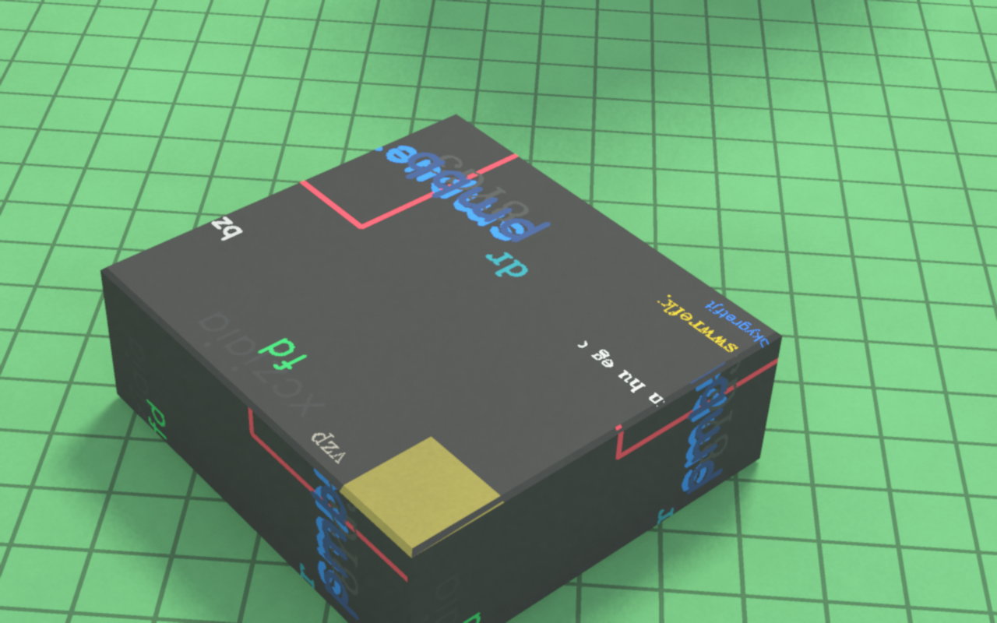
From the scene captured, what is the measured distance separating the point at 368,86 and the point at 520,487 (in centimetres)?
16.1

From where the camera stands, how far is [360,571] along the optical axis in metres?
0.266

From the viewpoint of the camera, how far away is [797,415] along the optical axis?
1.048ft

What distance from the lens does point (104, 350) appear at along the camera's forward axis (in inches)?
12.85

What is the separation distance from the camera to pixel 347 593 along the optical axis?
0.273m

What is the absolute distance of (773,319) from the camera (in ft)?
1.117

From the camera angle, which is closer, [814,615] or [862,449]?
[814,615]

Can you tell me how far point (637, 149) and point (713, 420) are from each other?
0.353 ft

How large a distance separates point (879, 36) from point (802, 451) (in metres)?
0.150

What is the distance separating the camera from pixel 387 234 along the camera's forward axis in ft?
1.008

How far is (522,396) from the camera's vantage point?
0.276 m

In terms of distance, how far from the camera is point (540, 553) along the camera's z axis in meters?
0.275

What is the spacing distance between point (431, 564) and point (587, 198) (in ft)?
0.433

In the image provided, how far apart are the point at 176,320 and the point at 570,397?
6.6 cm

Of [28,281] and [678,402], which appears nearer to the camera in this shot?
[678,402]

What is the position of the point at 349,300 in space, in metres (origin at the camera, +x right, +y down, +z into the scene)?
(-0.025, -0.002, 0.293)

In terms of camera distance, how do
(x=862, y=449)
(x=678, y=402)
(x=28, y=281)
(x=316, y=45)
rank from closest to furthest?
(x=678, y=402), (x=862, y=449), (x=28, y=281), (x=316, y=45)

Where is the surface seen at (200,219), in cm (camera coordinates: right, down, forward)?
(-6.0, -1.9, 35.8)

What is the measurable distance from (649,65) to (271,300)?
0.150m

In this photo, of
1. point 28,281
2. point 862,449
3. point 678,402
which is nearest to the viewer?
point 678,402

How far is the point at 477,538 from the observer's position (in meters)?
0.260

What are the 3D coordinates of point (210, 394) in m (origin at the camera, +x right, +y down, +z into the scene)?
(-0.046, 0.013, 0.283)
